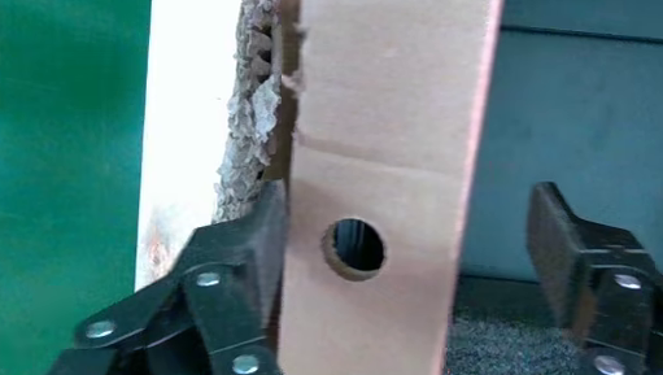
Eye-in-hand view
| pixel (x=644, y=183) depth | 36 centimetres |
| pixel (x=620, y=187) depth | 36 centimetres |
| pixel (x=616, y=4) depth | 33 centimetres |
